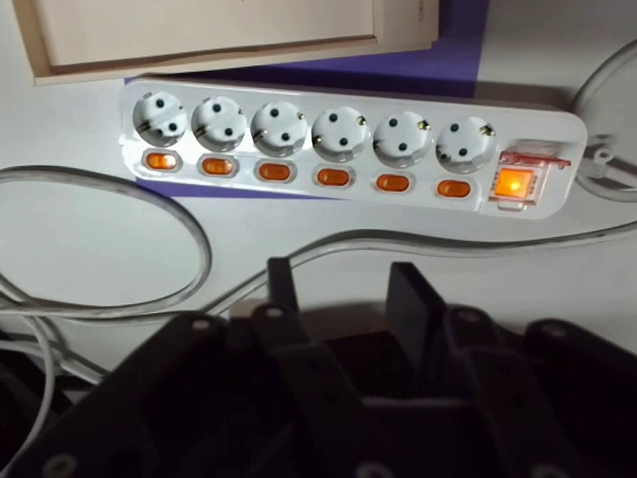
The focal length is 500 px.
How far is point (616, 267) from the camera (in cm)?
40.1
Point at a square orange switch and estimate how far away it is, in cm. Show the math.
Location: (513, 179)
Endpoints: (497, 180), (531, 185)
Size in pixels = √((531 - 497)² + (185 - 180)²) = 34 px
Real size ≈ 2.3 cm
Distance = focal length · real size / size in pixels = 500 · 2.3 / 34 = 33.8 cm
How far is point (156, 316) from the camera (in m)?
0.463
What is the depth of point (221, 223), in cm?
42.1
